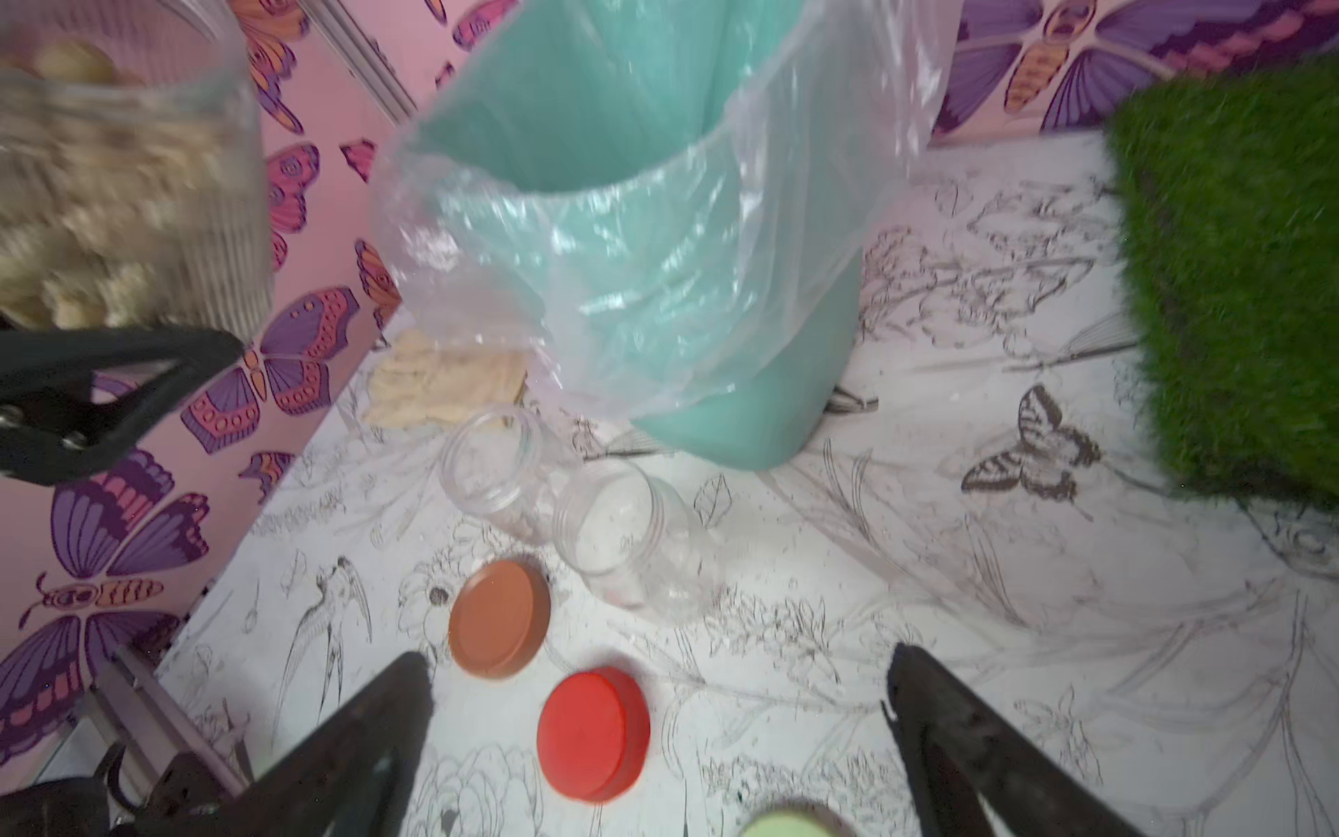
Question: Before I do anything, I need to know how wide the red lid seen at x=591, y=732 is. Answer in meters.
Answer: About 0.072 meters across.

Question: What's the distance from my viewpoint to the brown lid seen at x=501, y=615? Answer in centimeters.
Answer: It's 37.0 centimeters away.

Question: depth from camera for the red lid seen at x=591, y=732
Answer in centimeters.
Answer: The depth is 29.5 centimeters.

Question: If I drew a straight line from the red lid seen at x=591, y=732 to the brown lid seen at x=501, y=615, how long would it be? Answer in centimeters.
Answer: Straight line: 11.7 centimeters.

